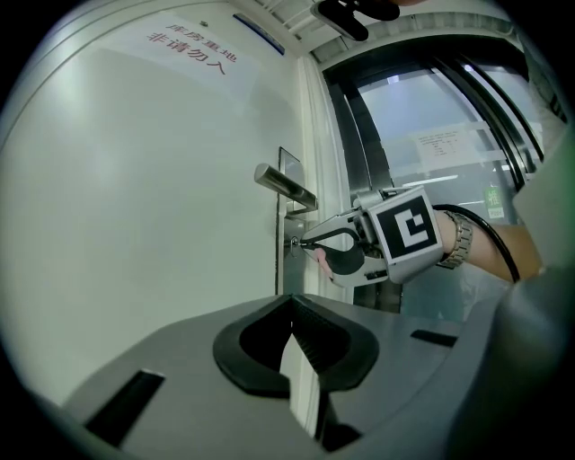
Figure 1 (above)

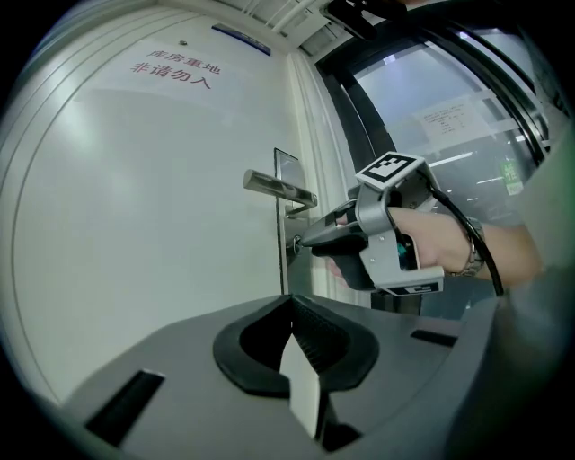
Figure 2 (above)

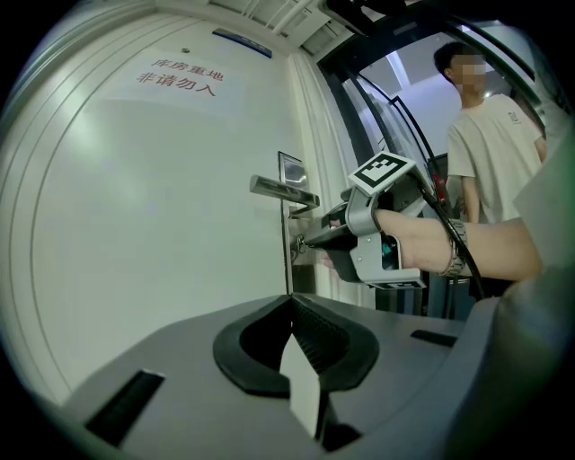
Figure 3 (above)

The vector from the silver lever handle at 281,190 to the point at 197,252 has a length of 14.2 cm.
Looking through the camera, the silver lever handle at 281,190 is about 18.1 cm away.
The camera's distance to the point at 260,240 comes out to 22.2 cm.
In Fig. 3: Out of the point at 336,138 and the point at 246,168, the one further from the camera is the point at 336,138.
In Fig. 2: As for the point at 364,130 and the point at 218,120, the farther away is the point at 364,130.
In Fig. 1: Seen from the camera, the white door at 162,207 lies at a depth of 10.9 cm.
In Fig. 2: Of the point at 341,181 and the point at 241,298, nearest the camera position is the point at 241,298.
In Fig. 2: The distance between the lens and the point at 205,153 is 17.0 cm.
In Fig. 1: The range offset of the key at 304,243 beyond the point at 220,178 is 5.4 cm.
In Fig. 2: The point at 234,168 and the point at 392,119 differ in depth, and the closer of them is the point at 234,168.
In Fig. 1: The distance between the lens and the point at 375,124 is 57.8 cm.
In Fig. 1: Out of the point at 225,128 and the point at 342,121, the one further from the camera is the point at 342,121.
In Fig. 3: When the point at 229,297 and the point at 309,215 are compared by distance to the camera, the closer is the point at 229,297.
